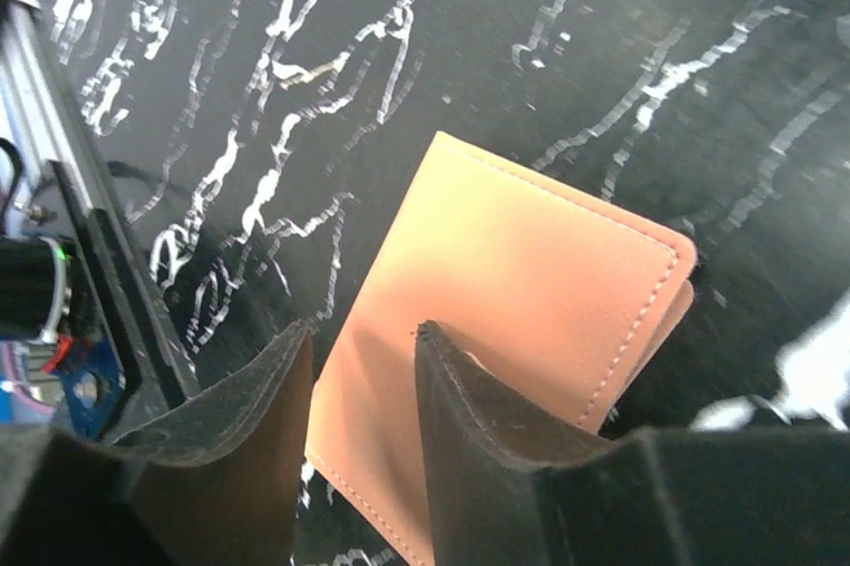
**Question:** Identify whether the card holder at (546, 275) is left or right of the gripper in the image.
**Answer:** Right.

